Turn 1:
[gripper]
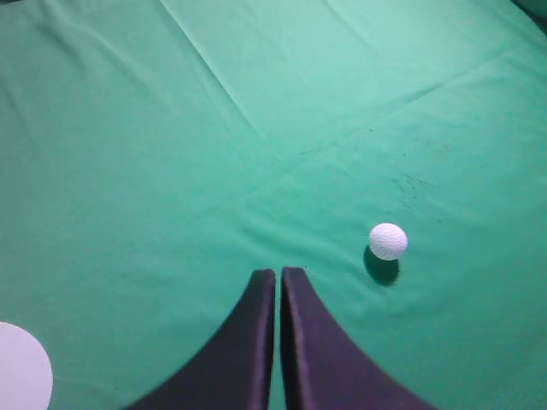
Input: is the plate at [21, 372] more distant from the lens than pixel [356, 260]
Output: no
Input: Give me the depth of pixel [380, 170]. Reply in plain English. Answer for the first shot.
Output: Along the camera's viewing axis, pixel [380, 170] is 52.3cm out.
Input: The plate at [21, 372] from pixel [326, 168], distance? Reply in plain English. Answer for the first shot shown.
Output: The straight-line distance between the plate at [21, 372] and pixel [326, 168] is 36.4cm.
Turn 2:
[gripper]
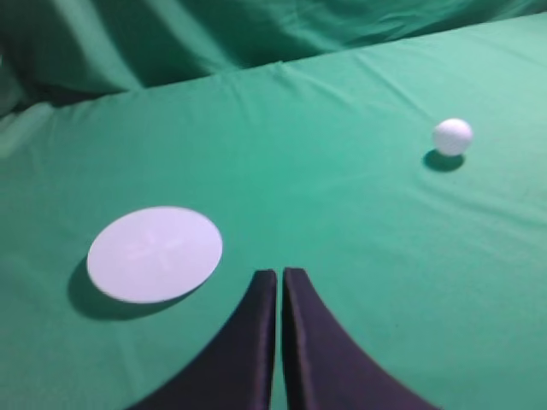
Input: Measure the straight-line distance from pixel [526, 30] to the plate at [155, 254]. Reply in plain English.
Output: The real-world distance between pixel [526, 30] and the plate at [155, 254] is approximately 75.2cm.
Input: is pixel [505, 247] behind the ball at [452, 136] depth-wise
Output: no
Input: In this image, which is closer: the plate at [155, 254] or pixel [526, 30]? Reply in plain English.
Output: Comparing the plate at [155, 254] and pixel [526, 30], the smaller distance from the camera belongs to the plate at [155, 254].
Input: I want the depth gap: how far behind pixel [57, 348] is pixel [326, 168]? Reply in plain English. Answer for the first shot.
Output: The distance from the camera to pixel [326, 168] minus the distance to pixel [57, 348] comes out to 13.3cm.
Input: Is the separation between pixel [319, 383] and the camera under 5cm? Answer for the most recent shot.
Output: no
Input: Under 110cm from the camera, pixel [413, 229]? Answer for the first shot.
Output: yes
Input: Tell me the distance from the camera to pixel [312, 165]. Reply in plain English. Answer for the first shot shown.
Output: The depth of pixel [312, 165] is 50.8cm.
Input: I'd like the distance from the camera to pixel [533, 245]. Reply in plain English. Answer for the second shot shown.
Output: Pixel [533, 245] lies at roughly 36.3cm from the camera.
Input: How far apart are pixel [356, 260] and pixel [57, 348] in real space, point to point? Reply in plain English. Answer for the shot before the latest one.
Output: Between pixel [356, 260] and pixel [57, 348], the distance is 30.2cm.
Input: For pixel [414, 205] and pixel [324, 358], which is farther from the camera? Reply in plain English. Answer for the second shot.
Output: For pixel [414, 205] versus pixel [324, 358], the deeper object is pixel [414, 205].
